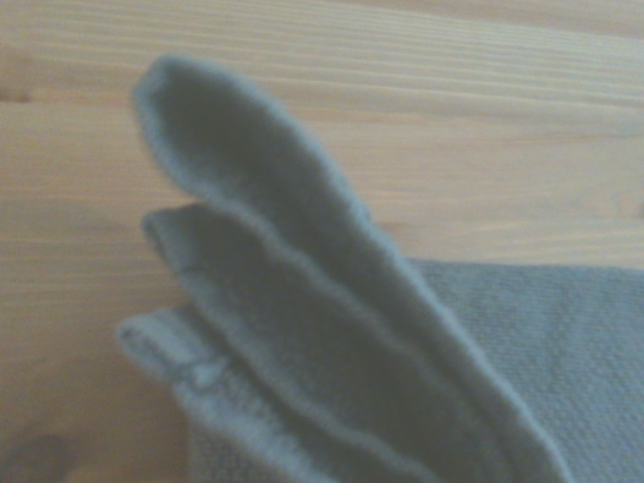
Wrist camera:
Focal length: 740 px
the grey towel at (340, 358) depth (from camera): 256 millimeters
distance between the wooden table at (451, 92) and the grey towel at (340, 358): 162 millimeters
extra depth of the wooden table at (451, 92) over pixel (357, 456): 115 millimeters
